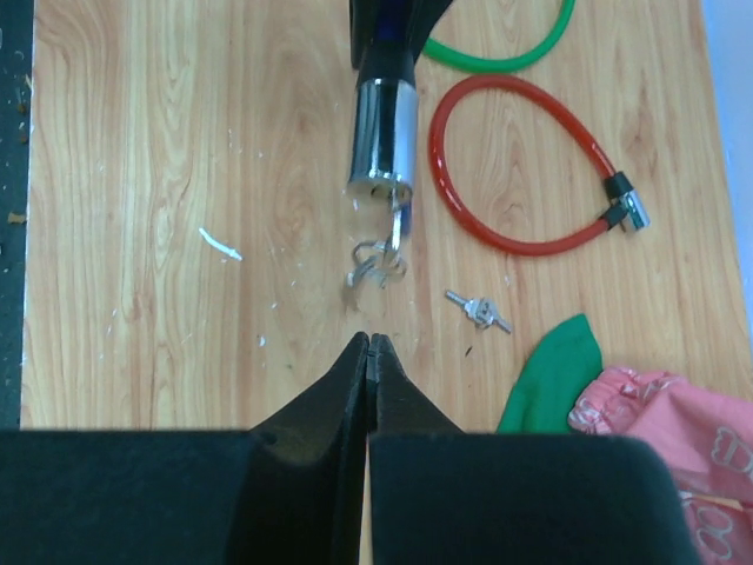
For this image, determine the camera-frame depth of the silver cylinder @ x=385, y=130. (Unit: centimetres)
17.4 centimetres
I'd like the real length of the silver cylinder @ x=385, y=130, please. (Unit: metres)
0.042 metres
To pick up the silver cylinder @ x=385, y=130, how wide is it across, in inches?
0.9 inches
